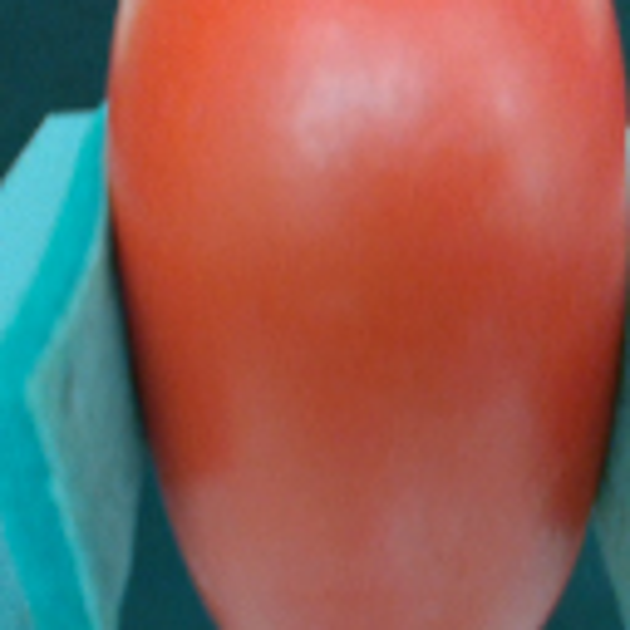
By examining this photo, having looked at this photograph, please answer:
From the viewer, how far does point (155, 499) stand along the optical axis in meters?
0.21

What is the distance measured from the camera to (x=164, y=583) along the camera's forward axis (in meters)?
0.23

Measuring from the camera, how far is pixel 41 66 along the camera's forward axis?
6.32 inches

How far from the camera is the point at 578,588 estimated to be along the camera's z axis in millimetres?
236

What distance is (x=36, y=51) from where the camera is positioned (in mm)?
159
